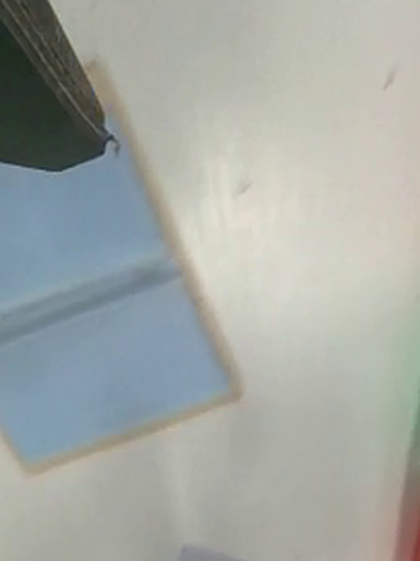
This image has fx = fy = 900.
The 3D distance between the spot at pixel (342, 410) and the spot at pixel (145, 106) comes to 17.2 cm.
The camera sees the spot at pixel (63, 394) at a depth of 37.3 cm.
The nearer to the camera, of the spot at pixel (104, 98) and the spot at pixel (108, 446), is the spot at pixel (104, 98).
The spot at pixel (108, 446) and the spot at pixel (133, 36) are 18.1 cm apart.
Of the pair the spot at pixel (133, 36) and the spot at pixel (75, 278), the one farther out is the spot at pixel (75, 278).
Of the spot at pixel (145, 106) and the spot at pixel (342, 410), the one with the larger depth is the spot at pixel (342, 410).
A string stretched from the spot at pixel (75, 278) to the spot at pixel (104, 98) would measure 7.0 cm.
